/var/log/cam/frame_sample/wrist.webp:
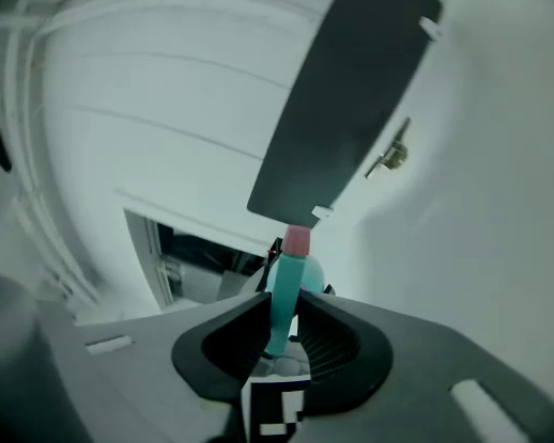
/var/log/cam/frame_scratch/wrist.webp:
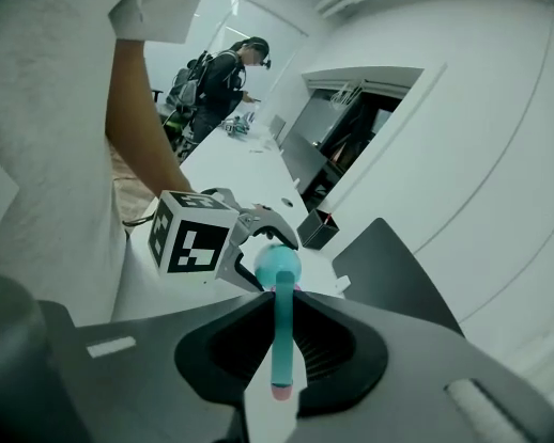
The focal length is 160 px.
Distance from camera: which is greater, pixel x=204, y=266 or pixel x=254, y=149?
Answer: pixel x=254, y=149
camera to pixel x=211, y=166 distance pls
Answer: roughly 62.7 cm
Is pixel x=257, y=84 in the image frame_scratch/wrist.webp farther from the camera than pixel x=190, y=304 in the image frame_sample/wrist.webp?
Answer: no
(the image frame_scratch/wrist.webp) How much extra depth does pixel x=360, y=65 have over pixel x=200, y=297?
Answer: roughly 58.6 cm
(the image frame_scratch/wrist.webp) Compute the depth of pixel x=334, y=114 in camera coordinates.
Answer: roughly 154.9 cm
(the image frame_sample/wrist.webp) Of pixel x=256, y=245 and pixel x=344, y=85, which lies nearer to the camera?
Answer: pixel x=344, y=85
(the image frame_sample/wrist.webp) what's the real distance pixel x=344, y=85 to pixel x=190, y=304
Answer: roughly 314.6 cm
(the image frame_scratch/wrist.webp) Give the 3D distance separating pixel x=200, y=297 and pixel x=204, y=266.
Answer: roughly 17.3 cm
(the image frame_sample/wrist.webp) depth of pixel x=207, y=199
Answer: roughly 76.9 cm
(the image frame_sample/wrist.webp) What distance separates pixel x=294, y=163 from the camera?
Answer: roughly 38.4 cm
